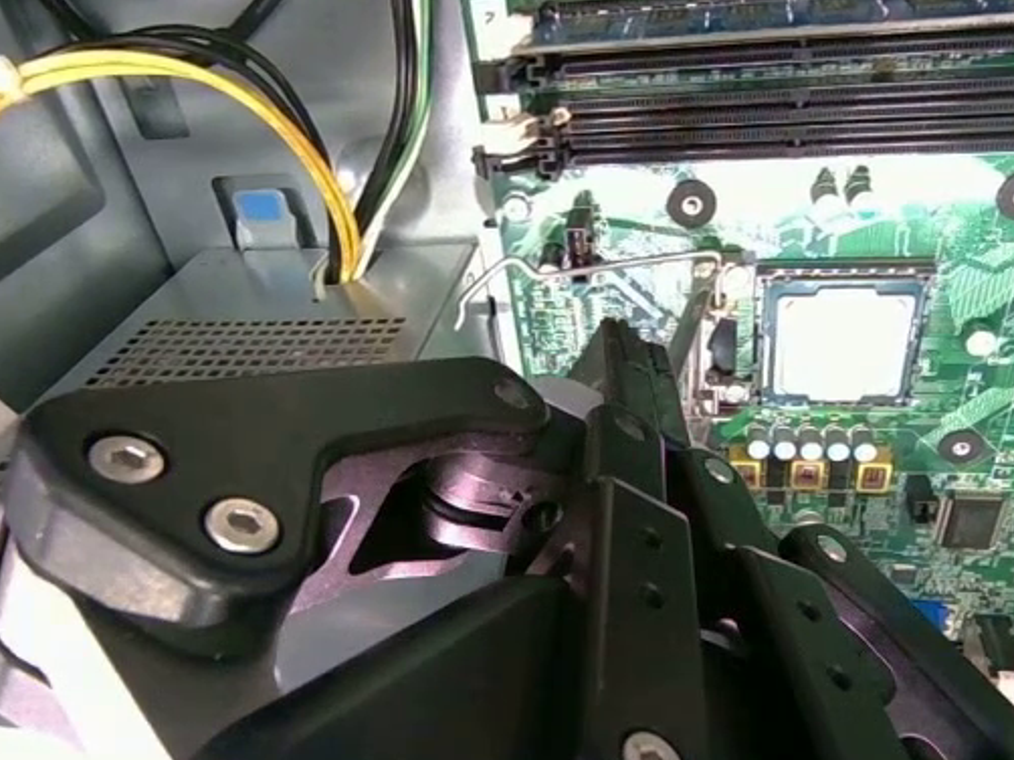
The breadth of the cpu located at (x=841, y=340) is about 0.038 meters.
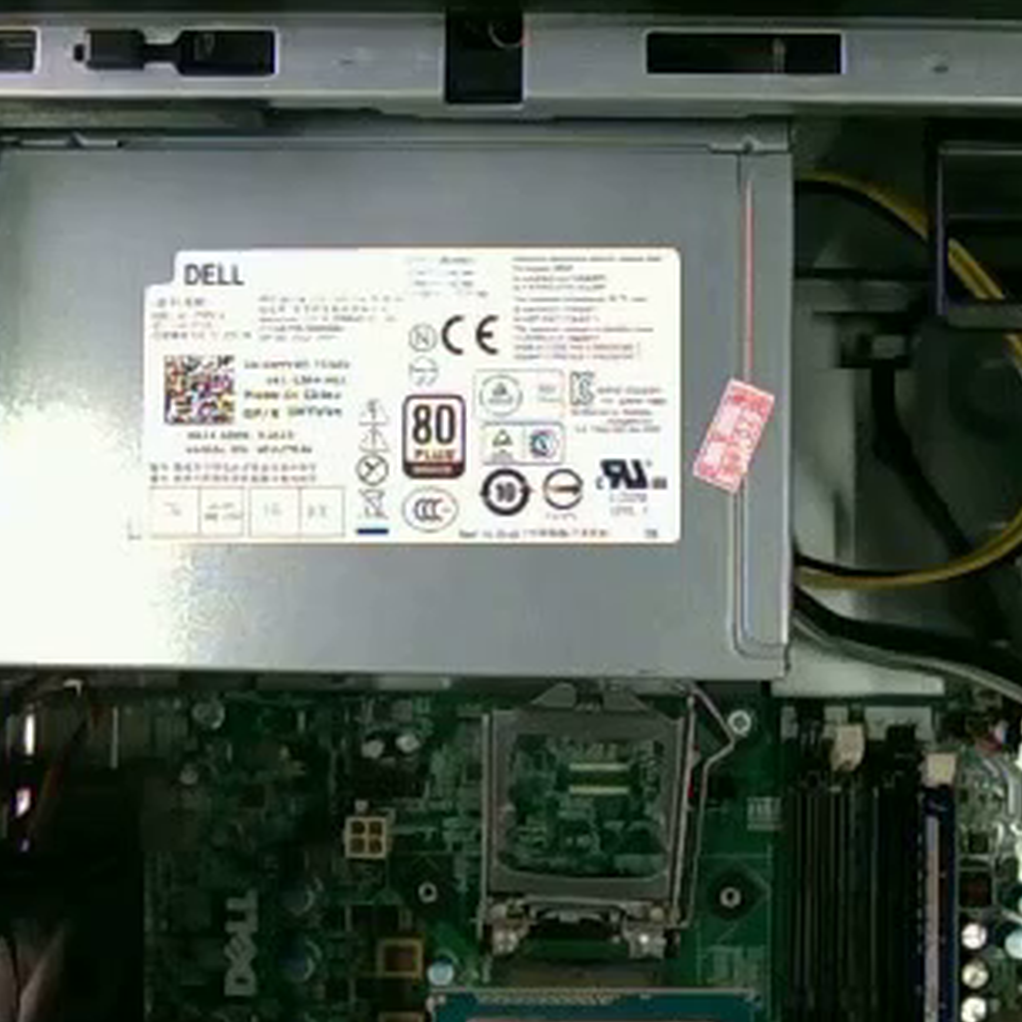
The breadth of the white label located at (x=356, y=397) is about 0.043 meters.
